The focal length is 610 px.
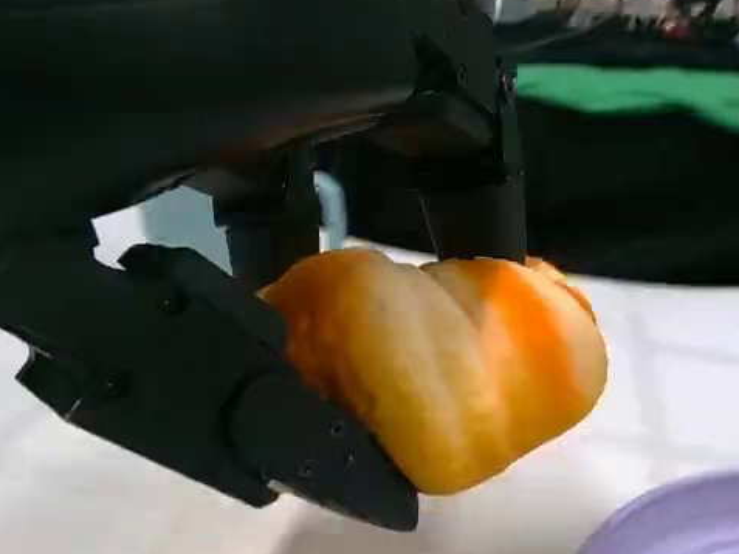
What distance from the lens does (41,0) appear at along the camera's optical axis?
56 mm

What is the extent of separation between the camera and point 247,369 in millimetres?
92

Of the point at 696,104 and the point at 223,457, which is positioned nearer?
the point at 223,457

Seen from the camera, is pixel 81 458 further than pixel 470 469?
Yes

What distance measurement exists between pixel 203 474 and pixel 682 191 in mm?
578

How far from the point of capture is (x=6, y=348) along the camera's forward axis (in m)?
0.33

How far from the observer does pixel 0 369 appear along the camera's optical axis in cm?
30.9

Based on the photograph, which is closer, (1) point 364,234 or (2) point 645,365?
(2) point 645,365

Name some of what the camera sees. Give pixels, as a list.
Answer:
- bread (443,364)

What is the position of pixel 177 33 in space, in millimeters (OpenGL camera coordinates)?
(-19, 25, -63)

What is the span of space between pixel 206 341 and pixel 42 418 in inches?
8.92

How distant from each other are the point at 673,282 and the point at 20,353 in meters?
0.54

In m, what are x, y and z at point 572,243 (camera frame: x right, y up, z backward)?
(0.207, 0.034, -0.609)

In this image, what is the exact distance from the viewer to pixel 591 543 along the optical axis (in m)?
0.18

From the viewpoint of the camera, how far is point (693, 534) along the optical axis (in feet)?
0.63

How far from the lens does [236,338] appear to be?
9.1 centimetres

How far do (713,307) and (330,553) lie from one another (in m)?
0.30

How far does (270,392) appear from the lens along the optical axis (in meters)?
0.09
